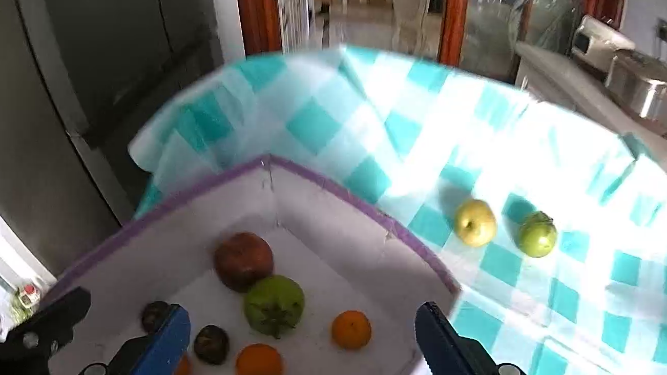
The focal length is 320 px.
Suppose you tipped the photo onto its side so its top edge faced right. Which of the yellow apple seen at column 475, row 222 or the green persimmon would sit nearer the left edge? the green persimmon
If the photo is rotated 180 degrees, on which side of the yellow apple seen at column 475, row 222 does the green persimmon appear, left or right? right
Keeping the small green fruit seen at column 538, row 234 visible while masking the green persimmon, from which side of the image should a card slide in: left or right? left
In an unaltered print of this photo, which half, left or right, should you tell a friend to check for the yellow apple seen at column 475, row 222? right
Would a line sliding down from the top of the photo reach the yellow apple seen at column 475, row 222 before the green persimmon? yes
If someone pokes the right side of the dark red apple seen at column 243, row 261 from the camera's perspective, does it slide farther or closer with respect to the small green fruit seen at column 538, row 234? farther
